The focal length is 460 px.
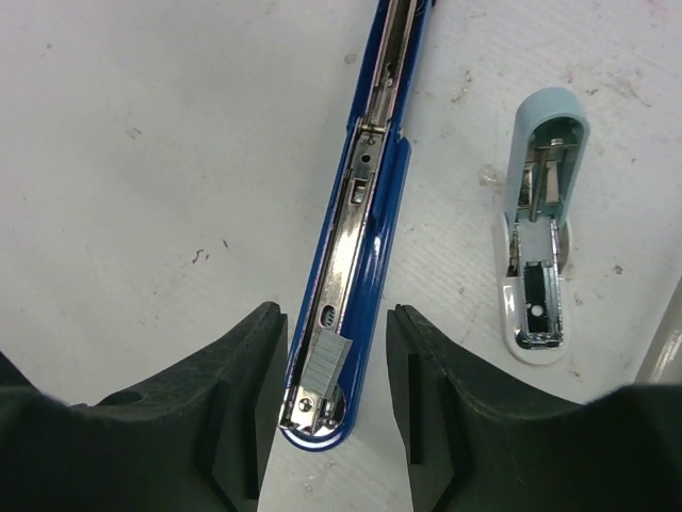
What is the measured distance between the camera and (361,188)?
20.3cm

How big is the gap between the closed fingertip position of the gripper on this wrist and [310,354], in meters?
0.05

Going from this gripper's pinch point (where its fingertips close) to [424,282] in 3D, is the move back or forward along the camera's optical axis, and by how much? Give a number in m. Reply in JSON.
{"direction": "forward", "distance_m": 0.069}

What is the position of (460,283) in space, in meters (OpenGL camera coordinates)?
(0.056, -0.013, -0.215)

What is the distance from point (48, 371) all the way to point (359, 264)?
0.587 ft

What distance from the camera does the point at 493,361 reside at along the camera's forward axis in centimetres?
20.7

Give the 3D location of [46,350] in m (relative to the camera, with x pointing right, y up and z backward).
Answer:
(-0.158, -0.051, -0.247)

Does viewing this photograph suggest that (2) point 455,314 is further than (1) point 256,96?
No

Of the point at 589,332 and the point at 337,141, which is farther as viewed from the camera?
the point at 337,141

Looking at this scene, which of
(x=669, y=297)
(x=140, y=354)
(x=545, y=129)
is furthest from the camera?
(x=140, y=354)

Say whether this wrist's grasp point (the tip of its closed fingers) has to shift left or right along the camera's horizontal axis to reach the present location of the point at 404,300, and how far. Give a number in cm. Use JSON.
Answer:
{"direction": "right", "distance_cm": 3.2}

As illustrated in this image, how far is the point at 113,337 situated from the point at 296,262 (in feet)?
0.34

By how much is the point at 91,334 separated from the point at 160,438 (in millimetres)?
226

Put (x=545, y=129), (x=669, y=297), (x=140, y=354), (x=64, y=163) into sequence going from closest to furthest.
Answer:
(x=545, y=129) → (x=669, y=297) → (x=140, y=354) → (x=64, y=163)

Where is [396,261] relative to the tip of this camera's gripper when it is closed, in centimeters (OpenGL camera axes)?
(2.8, 1.5, -7.2)

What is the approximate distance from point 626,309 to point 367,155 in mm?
133

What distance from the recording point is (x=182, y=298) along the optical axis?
23.8 cm

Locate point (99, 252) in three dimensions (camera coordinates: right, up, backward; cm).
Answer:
(-13.1, 0.2, -25.1)

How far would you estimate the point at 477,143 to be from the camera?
225 mm

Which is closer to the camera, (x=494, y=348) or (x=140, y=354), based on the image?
(x=494, y=348)

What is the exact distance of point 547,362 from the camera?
0.20m

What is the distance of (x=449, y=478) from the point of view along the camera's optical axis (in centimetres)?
6.9

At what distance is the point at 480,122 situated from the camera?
226mm

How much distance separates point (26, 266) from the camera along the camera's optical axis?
258 mm

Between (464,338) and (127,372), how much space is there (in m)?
0.17

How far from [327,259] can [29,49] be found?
0.24m

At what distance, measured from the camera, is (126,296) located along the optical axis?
0.24 meters
